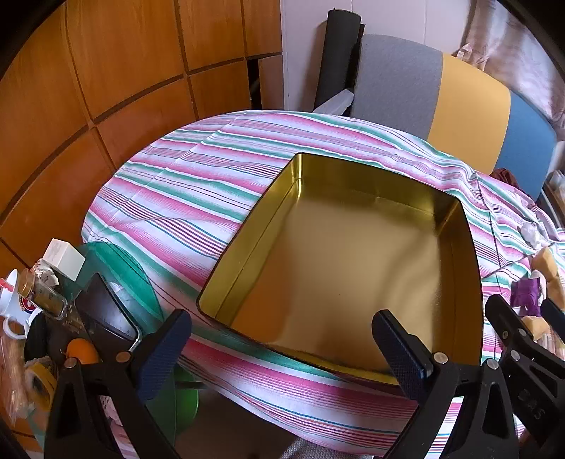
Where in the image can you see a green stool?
[134,279]

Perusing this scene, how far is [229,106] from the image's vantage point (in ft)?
2.667

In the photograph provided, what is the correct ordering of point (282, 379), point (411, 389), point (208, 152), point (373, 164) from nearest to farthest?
1. point (411, 389)
2. point (282, 379)
3. point (373, 164)
4. point (208, 152)

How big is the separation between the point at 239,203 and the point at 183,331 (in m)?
0.252

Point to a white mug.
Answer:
(11, 307)

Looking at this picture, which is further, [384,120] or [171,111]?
[384,120]

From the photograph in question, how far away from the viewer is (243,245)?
237mm

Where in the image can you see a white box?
[65,258]

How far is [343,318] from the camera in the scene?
0.215m

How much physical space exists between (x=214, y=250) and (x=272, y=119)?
1.341 ft

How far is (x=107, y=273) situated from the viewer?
0.867ft

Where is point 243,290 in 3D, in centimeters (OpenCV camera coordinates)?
(-4.1, 4.9, 23.8)

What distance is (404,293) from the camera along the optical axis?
0.735 ft

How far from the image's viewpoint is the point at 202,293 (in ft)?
0.586

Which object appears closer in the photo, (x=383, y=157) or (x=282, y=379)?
(x=282, y=379)

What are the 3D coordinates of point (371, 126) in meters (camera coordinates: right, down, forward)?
(0.217, -0.288, 0.427)

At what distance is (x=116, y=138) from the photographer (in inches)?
17.12

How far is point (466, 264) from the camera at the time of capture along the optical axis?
7.82 inches

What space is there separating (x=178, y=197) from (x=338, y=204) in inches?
10.56

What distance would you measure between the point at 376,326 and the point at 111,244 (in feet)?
1.308

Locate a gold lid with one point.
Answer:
(26, 283)
